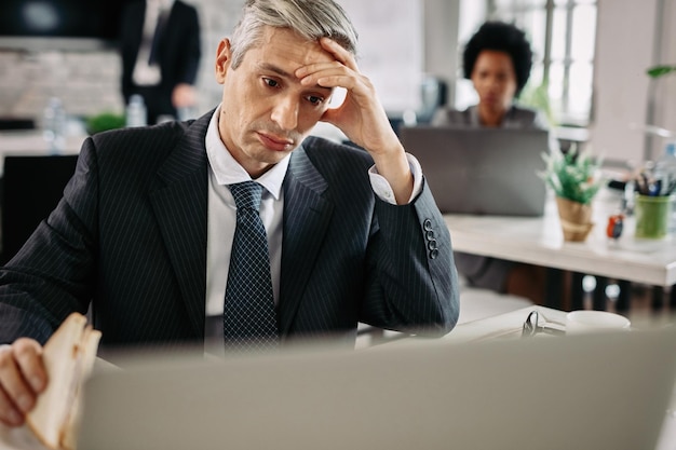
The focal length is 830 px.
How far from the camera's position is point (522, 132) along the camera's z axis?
7.66ft

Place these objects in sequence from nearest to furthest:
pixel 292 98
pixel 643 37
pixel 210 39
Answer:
pixel 292 98 < pixel 643 37 < pixel 210 39

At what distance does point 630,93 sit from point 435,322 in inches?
171

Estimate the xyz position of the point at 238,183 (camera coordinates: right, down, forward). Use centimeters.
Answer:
(-17, -7, 138)

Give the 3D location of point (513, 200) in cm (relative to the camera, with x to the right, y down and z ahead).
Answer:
(52, -7, 243)

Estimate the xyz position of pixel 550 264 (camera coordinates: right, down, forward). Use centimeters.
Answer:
(53, 10, 208)

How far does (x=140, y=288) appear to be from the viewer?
4.42ft

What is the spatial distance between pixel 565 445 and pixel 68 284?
899 mm

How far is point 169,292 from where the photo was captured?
1352 millimetres

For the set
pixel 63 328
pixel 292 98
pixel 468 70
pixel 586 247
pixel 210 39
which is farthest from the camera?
pixel 210 39

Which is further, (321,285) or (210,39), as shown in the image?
(210,39)

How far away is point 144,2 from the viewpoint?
226 inches

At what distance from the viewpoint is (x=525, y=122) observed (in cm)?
308

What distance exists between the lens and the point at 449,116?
10.3 feet

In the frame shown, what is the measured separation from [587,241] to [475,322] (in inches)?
31.1

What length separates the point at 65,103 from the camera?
7277 mm

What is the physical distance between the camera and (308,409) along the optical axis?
21.4 inches

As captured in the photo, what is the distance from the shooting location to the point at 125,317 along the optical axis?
4.48ft

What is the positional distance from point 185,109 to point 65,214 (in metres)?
4.14

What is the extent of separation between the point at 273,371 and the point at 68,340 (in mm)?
294

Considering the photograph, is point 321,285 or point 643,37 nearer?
point 321,285

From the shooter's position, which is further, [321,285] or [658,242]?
[658,242]

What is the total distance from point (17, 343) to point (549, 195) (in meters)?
2.31
